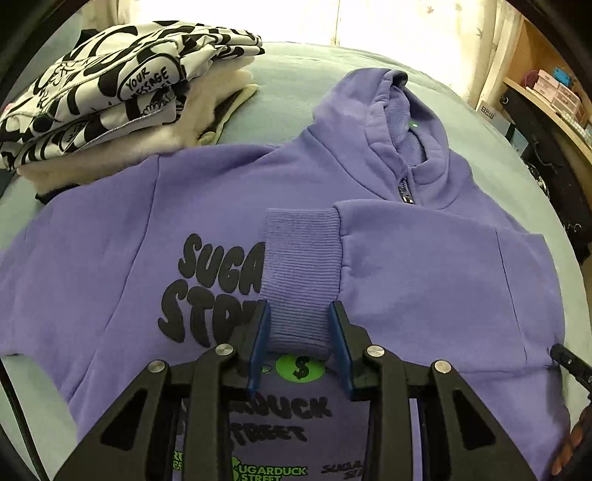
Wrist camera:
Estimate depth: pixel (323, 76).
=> around 35.8 cm
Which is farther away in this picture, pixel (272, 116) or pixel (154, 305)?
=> pixel (272, 116)
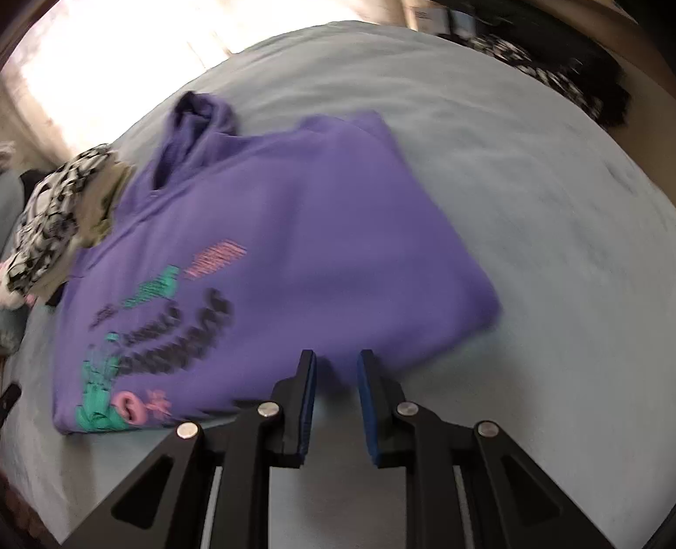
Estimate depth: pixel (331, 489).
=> around 10.9 cm
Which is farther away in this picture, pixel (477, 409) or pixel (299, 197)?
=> pixel (299, 197)
